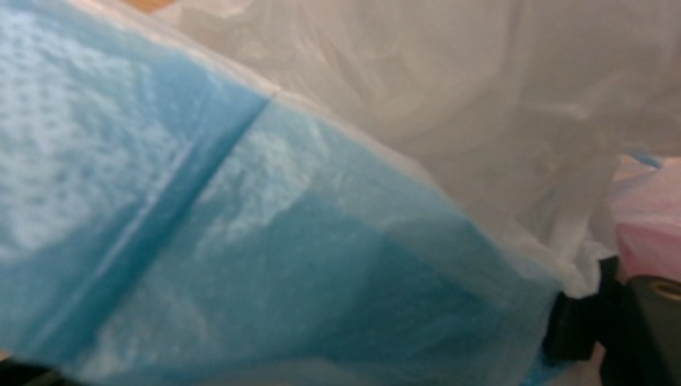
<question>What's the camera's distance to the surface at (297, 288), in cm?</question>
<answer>about 6.7 centimetres</answer>
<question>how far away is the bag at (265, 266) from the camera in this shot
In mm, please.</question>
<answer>about 68 millimetres</answer>
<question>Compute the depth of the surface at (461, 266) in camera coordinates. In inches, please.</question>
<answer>about 2.9 inches</answer>
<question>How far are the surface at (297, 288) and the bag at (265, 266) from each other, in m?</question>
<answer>about 0.008 metres</answer>
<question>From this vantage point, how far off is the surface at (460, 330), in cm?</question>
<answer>about 7.1 centimetres</answer>
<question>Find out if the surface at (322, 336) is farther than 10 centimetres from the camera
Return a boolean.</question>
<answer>false</answer>
